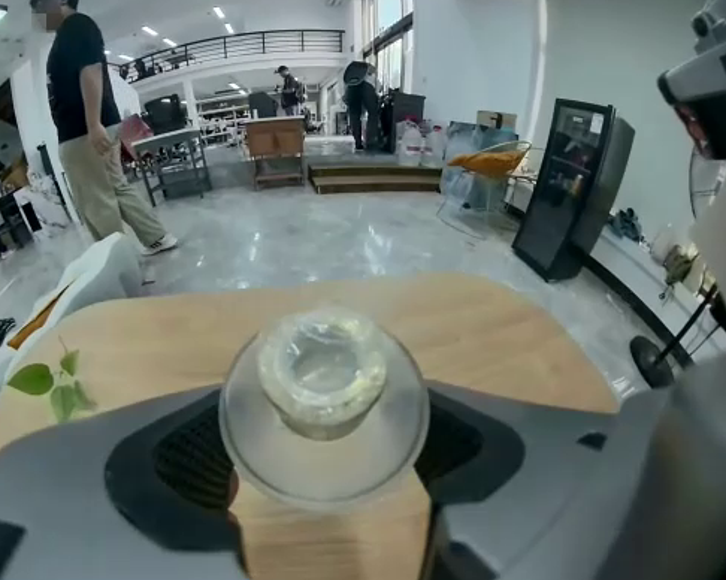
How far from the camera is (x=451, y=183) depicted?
234.2cm

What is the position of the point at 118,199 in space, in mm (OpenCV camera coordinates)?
(-1414, -513, 788)

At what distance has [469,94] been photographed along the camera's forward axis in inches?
88.80

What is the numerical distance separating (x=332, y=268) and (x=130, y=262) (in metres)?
1.00

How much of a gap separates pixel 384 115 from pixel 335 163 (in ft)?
4.52

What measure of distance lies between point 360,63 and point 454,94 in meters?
1.40

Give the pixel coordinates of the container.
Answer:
[326,387]

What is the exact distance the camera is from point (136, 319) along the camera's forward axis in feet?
0.85

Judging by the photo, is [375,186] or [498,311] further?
[375,186]

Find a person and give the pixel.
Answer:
(88, 123)

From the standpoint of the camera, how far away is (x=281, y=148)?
79.87 inches

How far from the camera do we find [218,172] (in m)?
2.23

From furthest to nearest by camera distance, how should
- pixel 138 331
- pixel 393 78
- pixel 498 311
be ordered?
pixel 393 78 > pixel 498 311 > pixel 138 331

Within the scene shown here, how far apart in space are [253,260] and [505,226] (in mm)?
2229

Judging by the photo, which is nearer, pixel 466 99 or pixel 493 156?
pixel 493 156

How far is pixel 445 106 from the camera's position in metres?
2.70

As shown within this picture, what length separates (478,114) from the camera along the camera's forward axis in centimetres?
222.2

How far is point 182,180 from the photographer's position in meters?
2.03

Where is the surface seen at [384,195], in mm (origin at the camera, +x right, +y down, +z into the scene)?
(255, -1010, 2316)
